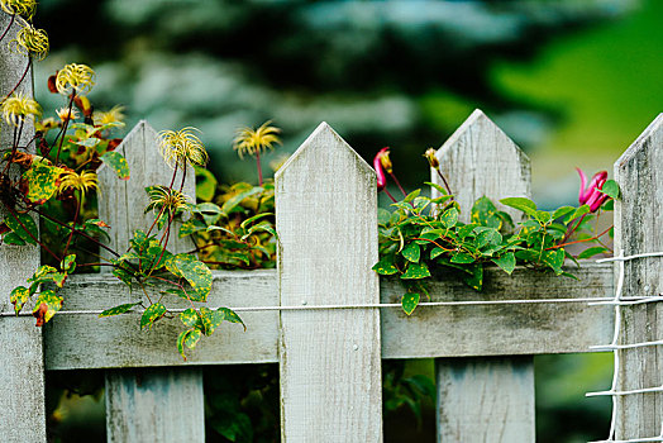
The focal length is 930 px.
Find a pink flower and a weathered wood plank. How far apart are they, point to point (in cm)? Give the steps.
Pink flower: at (592, 190), depth ~ 84.8 cm
Weathered wood plank: at (394, 328), depth ~ 84.8 cm
Gap in the image plane ~ 22.0 cm
Depth gap = 84.8 - 84.8 = 0.0 cm
Total distance = sqrt(gap in the image plane**2 + depth gap**2) = sqrt(22.0**2 + 0.0**2) = 22.0 cm
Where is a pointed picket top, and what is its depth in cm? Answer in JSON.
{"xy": [483, 165], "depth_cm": 86.9}
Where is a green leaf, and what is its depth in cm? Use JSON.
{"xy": [191, 274], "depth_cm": 78.9}
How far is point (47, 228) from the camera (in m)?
0.840
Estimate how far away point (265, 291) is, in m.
0.842
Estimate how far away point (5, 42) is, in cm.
81.5
